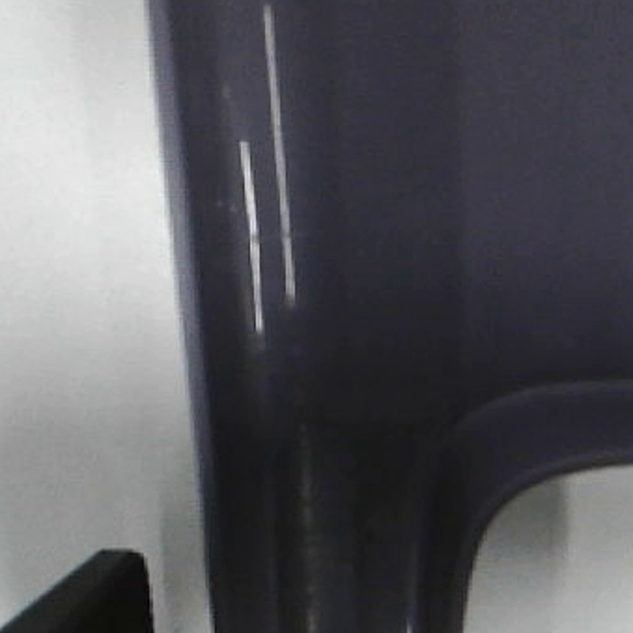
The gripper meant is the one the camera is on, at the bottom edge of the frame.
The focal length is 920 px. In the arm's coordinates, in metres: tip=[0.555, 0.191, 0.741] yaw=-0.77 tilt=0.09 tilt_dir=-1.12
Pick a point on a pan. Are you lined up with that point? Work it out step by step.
Pan: at (525, 206)
Going straight down, the gripper lands at: (398, 546)
Error right in the image ~ 0.016 m
Error up in the image ~ 0.050 m
Image right, in the arm's axes = (cos(yaw), sin(yaw)) = (cos(-0.77), sin(-0.77)) = (0.718, -0.696)
Image up, in the arm's axes = (-sin(yaw), cos(yaw)) = (0.696, 0.718)
Move = error right * image right + error up * image up = 0.016 * (0.718, -0.696) + 0.050 * (0.696, 0.718) = (0.046, 0.025) m
Goal = tip + move = (0.555, 0.191) + (0.046, 0.025) = (0.601, 0.216) m
Distance to move = sqrt(0.046**2 + 0.025**2) = 0.052 m
Lined up (within 0.02 m)? 0.052 >= 0.02, so no
